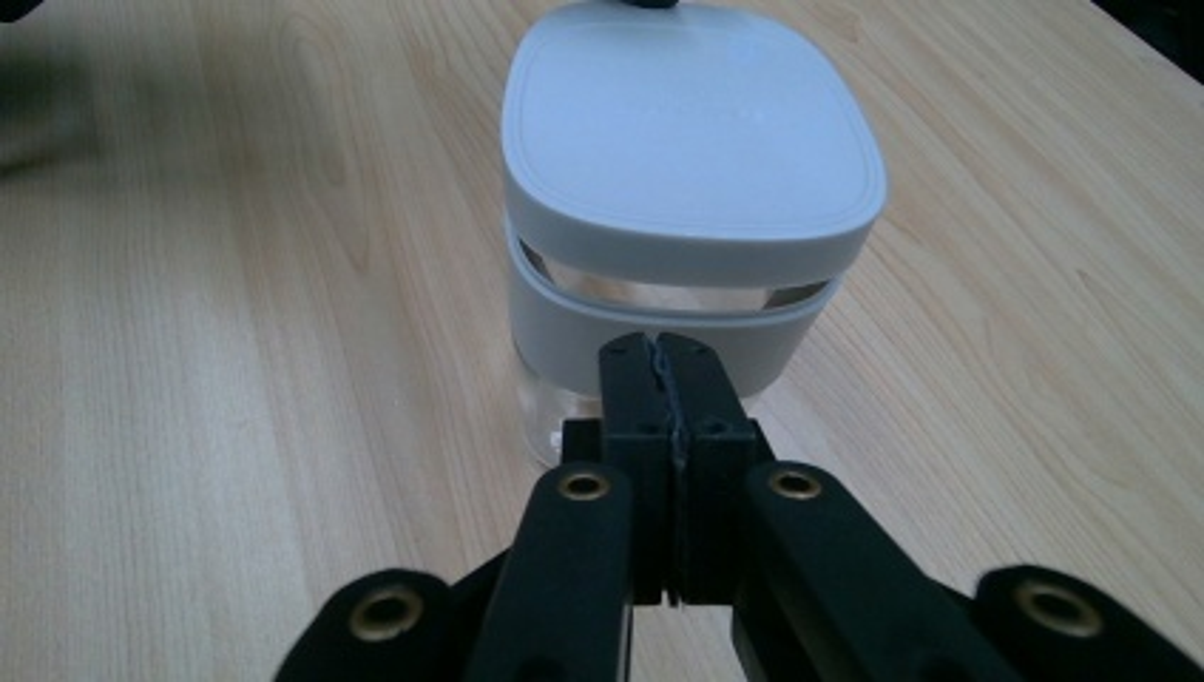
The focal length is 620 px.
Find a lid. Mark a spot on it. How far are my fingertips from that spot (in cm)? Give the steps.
Where the fingertips would meet: at (649, 376), depth ≈ 11.2 cm
Lid: at (697, 174), depth ≈ 12.5 cm
Ahead = object depth - fingertip depth = 12.5 - 11.2 = 1.3 cm
Right of the fingertips ≈ 1.1 cm
Down from the fingertips ≈ -4.0 cm
Total distance = sqrt(ahead^2 + right^2 + down^2) = sqrt(1.3^2 + 1.1^2 + (-4.0)^2) = 4.3 cm
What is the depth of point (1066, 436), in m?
0.23
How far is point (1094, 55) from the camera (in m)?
0.36
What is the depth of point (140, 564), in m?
0.18
